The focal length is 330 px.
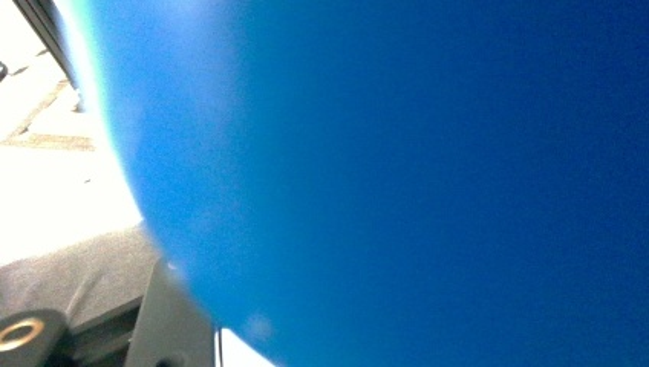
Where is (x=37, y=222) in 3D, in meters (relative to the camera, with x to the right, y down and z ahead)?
(-0.952, 0.131, 1.096)

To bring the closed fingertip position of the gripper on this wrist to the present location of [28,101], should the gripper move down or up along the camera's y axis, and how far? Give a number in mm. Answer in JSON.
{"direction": "up", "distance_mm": 382}

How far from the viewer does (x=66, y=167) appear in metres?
1.26

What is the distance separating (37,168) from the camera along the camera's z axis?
1.26 meters

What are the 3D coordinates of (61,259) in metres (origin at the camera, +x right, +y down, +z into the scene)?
(-0.272, 0.079, 0.342)

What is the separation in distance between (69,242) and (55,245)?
0.043 ft

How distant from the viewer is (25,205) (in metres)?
1.15

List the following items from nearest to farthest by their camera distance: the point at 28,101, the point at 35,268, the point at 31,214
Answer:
the point at 35,268
the point at 31,214
the point at 28,101

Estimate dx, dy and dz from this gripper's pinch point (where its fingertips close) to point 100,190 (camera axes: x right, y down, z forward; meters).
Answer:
(-0.815, 0.020, 1.079)

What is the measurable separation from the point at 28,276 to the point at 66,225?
37.26 inches

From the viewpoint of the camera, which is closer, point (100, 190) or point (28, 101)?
point (100, 190)

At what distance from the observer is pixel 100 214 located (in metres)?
1.12

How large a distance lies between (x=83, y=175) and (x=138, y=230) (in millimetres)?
1113

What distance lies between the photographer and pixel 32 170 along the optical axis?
125.2 cm

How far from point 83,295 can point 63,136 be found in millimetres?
1392

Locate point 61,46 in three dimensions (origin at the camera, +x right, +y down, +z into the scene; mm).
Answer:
(-1076, -561, 1355)

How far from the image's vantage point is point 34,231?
1072 mm

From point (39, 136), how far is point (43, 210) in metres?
0.44

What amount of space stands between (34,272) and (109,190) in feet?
3.25

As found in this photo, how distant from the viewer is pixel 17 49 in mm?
1821

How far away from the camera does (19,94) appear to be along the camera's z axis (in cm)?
156.2

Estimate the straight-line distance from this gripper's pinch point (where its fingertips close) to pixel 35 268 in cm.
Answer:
38.1

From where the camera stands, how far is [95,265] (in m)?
0.34

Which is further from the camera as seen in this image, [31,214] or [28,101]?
[28,101]

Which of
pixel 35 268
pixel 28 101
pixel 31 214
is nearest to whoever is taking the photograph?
pixel 35 268
